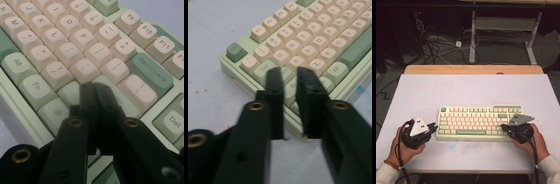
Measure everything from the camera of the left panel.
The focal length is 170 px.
### What distance separates the surface at (141, 57) from the keyboard at (63, 42)?
(A) 6.2 cm
(B) 3.4 cm
A

### Does the surface at (26, 61) appear deeper in the image than the surface at (164, 41)?
(A) Yes
(B) No
B

### From this vantage point, how far off is the keyboard at (63, 42)?
(A) 8.8 cm
(B) 13.0 cm
B

### Say whether the surface at (5, 123) is located less than 20 cm from the camera that shot this.
(A) No
(B) Yes
B

### What's the depth to the surface at (71, 20)?
(A) 1.5 cm
(B) 6.7 cm
(C) 3.2 cm
(D) 14.1 cm
D

### Checking: how far is the surface at (73, 32) from my camera right now?
(A) 28.2 cm
(B) 6.8 cm
(C) 13.8 cm
C

### Camera distance of the surface at (65, 59)?
(A) 4.8 cm
(B) 7.7 cm
(C) 12.3 cm
C

